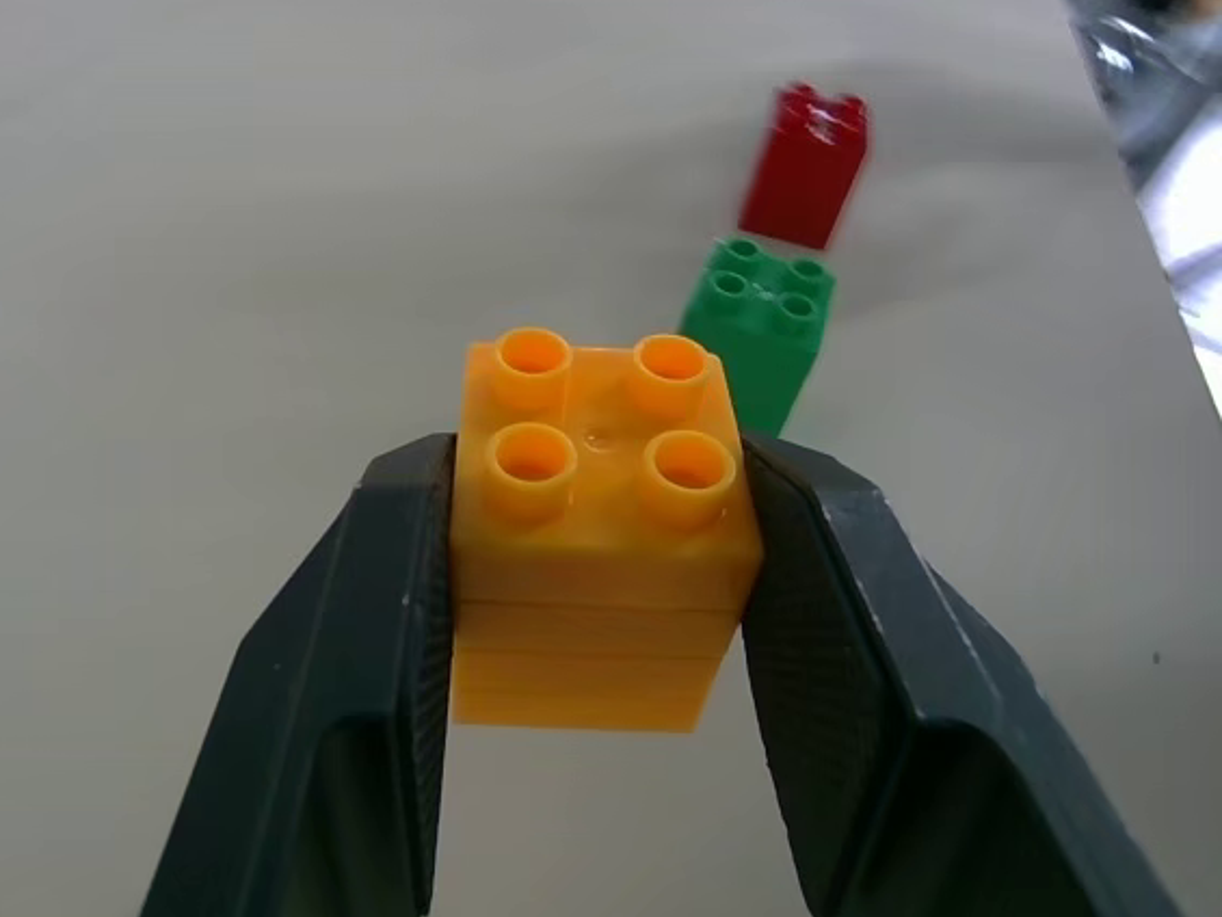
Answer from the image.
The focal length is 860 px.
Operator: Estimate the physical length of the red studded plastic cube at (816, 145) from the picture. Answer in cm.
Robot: 4.5
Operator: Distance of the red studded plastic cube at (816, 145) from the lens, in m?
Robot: 0.252
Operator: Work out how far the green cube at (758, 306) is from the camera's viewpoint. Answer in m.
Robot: 0.192
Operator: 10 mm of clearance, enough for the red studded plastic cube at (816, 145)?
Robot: no
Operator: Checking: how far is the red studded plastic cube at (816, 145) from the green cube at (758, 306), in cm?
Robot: 8.8
